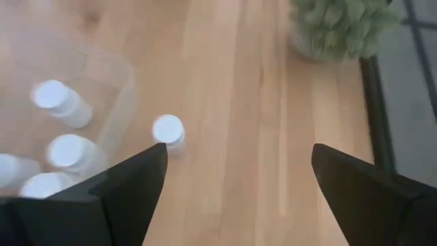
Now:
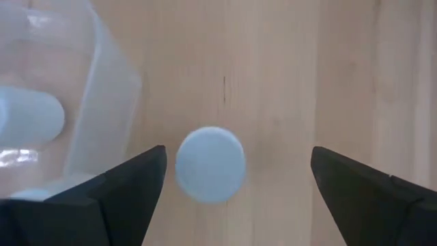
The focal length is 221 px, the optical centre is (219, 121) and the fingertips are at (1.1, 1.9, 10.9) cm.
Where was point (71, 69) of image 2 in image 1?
[103, 93]
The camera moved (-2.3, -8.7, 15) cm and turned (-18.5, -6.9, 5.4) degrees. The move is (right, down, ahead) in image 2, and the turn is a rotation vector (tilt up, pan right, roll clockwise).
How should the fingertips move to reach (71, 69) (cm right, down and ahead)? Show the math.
In image 1: (103, 93)
Lens distortion: small
Without the rotation = (103, 93) rotated by (18.5, 6.9, -5.4) degrees = (121, 29)
Shift in x = 121 − 71 = 50 px
Pixels from centre = 121 − 219 = -98 px
Depth = (focal length × move right − pixels from centre × move ahead) ÷ shift = (221 × (-2.3) − (-98) × 15) ÷ 50 = (-508.3 − (-1470)) ÷ 50 = 961.7 ÷ 50 = 19.2 cm
Right of the camera ≈ -13.0 cm
Down from the camera ≈ -4.6 cm
Offset = (right, down, depth) − fingertips = (-13.0, -4.6, 19.2) − (1.1, 1.9, 10.9) = (-14.1, -6.5, 8.3) cm
Would closing now pinch that exact spot? no
